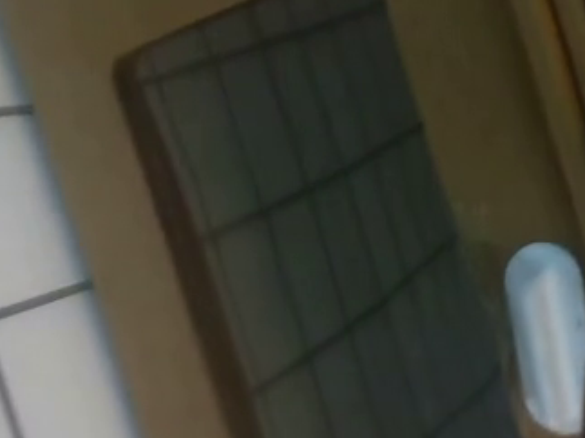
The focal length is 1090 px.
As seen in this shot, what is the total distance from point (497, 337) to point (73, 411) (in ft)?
0.399

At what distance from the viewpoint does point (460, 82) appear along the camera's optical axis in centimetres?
21.5

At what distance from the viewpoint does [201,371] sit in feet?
0.889

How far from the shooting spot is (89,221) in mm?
285

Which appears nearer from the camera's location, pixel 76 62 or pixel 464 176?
pixel 464 176

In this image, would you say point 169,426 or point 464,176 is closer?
point 464,176

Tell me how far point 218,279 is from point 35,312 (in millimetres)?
52

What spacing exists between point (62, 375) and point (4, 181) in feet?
0.173

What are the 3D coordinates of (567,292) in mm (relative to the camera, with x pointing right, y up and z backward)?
(54, -15, -213)

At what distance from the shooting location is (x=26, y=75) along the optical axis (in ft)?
0.946

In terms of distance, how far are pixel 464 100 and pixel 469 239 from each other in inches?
1.14

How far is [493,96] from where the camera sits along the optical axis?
0.212 m

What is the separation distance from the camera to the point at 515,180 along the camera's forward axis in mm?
213

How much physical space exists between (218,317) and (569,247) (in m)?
0.096

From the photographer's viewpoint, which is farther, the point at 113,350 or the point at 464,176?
the point at 113,350

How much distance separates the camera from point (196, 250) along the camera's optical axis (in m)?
0.272

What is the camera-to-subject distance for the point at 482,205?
0.218 m

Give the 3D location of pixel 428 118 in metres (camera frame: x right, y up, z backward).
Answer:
(0.028, 0.021, -0.221)

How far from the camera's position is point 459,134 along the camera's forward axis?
0.217 metres

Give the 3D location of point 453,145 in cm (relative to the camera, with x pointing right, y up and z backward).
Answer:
(3.2, 1.5, -21.9)
